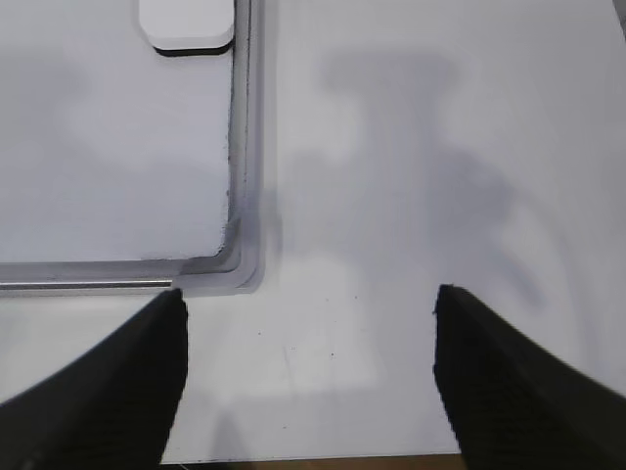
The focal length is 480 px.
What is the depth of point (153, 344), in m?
0.096
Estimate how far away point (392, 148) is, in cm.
33.3
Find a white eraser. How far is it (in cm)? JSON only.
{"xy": [174, 24], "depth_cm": 32.6}
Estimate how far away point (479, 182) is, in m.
0.327
